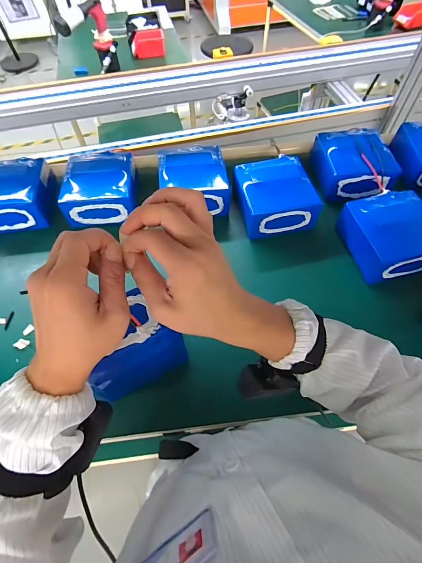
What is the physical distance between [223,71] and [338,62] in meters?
0.459

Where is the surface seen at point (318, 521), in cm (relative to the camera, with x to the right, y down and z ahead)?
(8.8, 19.7, 24.5)

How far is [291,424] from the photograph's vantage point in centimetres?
38.4

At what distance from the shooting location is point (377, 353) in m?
0.317

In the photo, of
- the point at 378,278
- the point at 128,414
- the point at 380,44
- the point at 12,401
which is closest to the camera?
the point at 12,401

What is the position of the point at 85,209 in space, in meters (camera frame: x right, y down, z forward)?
(-0.249, -0.143, 0.596)

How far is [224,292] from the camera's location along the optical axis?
0.802 ft

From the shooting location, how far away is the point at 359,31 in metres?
1.339

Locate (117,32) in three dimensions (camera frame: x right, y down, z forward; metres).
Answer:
(-0.438, -1.164, 1.398)

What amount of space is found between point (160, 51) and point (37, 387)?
149.8 centimetres

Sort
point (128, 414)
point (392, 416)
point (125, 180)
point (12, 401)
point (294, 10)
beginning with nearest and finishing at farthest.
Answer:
1. point (12, 401)
2. point (392, 416)
3. point (128, 414)
4. point (125, 180)
5. point (294, 10)

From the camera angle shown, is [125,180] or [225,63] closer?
[125,180]

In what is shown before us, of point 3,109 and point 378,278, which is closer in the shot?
point 378,278

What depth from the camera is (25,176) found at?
2.039 ft

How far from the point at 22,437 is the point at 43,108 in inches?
59.87

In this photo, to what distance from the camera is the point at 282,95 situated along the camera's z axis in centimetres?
187.0

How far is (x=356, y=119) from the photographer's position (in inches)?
40.13

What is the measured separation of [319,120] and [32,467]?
1178 millimetres

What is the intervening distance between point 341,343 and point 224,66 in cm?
131.5

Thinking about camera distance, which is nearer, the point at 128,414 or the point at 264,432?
the point at 264,432

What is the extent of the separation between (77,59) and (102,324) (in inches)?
68.34

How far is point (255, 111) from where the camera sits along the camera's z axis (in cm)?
206.1

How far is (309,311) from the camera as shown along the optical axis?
31.0 centimetres
